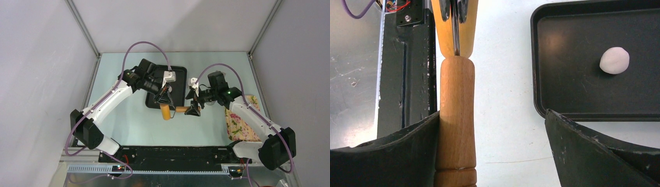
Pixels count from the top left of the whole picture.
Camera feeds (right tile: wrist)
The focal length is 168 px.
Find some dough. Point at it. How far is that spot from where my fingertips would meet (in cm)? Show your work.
Where the fingertips would meet: pixel (495, 113), depth ≈ 14.9 cm
Dough: pixel (614, 60), depth ≈ 29.2 cm
Ahead = object depth - fingertip depth = 29.2 - 14.9 = 14.3 cm
Right of the fingertips ≈ 20.9 cm
Down from the fingertips ≈ -7.6 cm
Distance = √(ahead² + right² + down²) = √(14.3² + 20.9² + (-7.6)²) = 26.4 cm
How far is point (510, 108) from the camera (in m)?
0.33
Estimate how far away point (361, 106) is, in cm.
37.5
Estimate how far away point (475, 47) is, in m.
0.37
